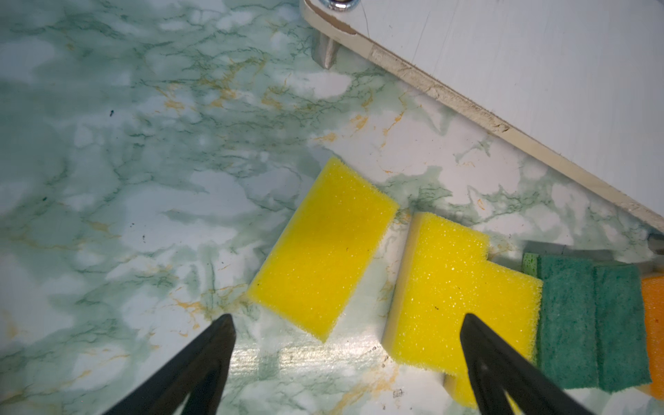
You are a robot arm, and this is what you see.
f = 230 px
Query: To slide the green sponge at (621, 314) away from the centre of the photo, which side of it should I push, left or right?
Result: left
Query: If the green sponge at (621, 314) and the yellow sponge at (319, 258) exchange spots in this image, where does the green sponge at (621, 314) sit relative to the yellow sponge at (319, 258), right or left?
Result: left
